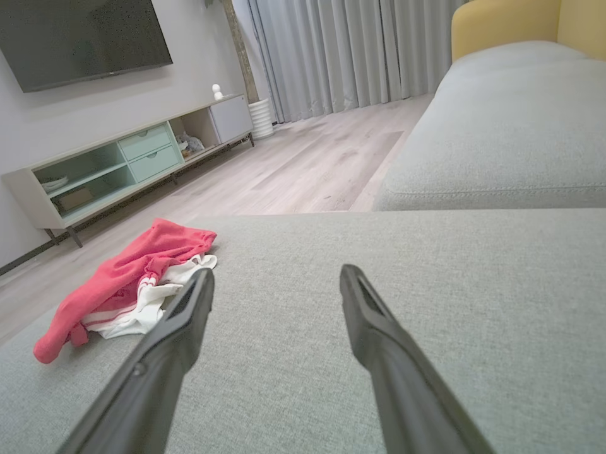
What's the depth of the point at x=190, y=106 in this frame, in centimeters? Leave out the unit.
284.5
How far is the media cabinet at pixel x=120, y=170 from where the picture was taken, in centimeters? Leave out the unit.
201.3
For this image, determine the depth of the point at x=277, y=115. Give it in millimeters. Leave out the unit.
4052
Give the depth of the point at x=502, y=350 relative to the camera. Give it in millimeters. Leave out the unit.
185
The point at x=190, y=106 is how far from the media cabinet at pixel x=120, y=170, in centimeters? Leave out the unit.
111.7
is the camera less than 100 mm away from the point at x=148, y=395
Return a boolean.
True
